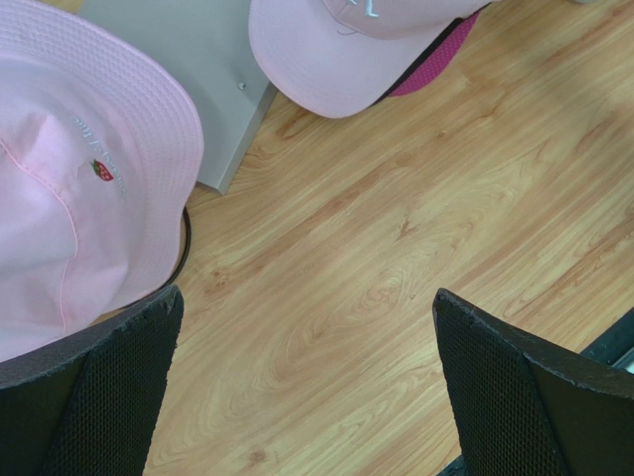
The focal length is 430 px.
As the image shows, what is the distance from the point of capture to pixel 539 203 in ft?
1.493

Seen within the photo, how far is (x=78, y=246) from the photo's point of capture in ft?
0.752

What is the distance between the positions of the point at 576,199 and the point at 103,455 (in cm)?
49.7

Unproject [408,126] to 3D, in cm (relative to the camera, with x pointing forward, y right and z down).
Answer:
(46.3, 9.8, -11.9)

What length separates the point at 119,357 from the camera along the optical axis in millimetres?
98

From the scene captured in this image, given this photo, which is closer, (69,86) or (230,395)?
(69,86)

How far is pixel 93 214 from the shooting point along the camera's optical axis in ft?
0.767

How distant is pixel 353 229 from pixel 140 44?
30.2 centimetres

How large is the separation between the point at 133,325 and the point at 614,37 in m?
0.602

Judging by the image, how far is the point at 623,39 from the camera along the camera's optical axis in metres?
0.493

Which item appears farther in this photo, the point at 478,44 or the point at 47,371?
the point at 478,44

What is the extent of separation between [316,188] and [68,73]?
0.798 ft

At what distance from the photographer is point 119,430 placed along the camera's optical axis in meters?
0.098

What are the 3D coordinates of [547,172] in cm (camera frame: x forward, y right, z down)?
(46.2, 24.7, -7.0)

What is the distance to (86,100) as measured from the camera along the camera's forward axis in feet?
0.865

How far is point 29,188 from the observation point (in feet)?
0.687

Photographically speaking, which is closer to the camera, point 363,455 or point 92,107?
point 92,107

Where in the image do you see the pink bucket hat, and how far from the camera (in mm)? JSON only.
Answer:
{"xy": [10, 198], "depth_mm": 203}
